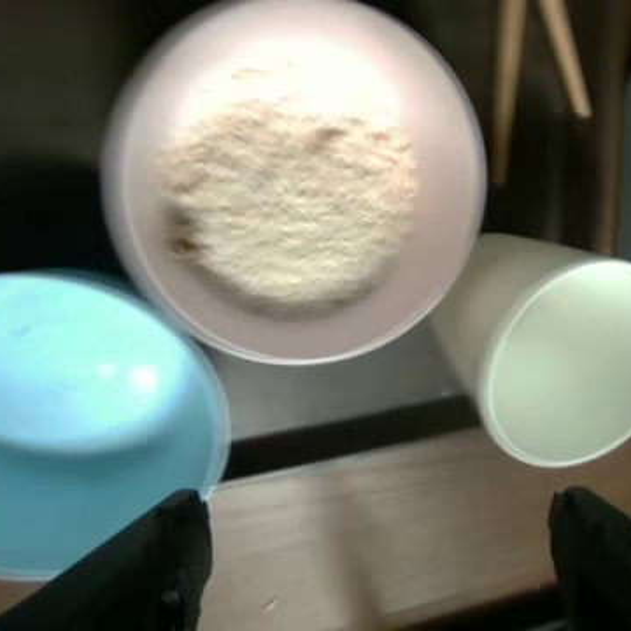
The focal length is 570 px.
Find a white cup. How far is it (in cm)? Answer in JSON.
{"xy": [588, 314], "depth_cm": 22.6}
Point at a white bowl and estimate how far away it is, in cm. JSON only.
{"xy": [198, 51], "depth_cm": 16.7}
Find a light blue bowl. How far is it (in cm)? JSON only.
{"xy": [23, 405], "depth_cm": 23.2}
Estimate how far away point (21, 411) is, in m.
0.23
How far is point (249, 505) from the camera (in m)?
0.28
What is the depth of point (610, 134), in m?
0.25
